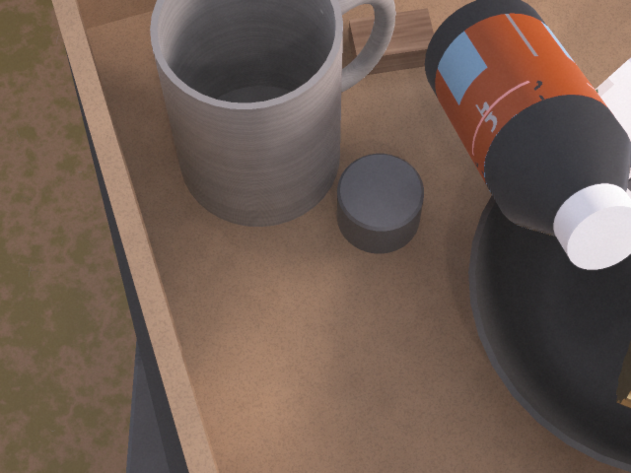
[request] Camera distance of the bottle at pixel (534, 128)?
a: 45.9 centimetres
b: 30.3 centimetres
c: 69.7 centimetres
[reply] a
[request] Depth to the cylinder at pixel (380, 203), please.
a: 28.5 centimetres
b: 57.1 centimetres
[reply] b
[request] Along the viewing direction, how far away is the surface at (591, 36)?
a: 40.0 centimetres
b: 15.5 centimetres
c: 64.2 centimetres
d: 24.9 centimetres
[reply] c
